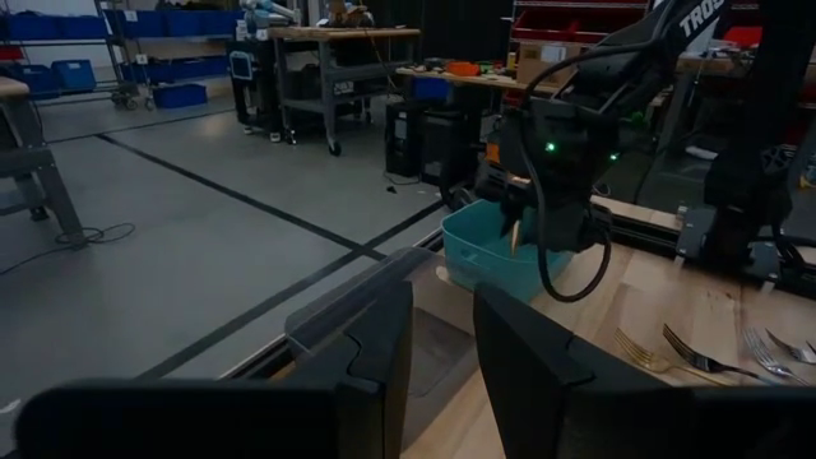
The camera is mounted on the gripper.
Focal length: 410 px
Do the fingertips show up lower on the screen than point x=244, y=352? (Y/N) N.
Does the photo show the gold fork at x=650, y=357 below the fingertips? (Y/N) Y.
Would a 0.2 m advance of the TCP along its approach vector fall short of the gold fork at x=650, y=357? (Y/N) Y.
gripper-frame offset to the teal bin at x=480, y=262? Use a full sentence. It's 0.07 m right, 0.15 m down and 0.36 m forward in the gripper's frame.
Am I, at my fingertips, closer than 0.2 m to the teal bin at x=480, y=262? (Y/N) N.
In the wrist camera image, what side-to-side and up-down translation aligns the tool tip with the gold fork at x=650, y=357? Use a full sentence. In the wrist camera view, aligning the jaws with the gold fork at x=650, y=357 takes a move of 0.25 m right and 0.23 m down.
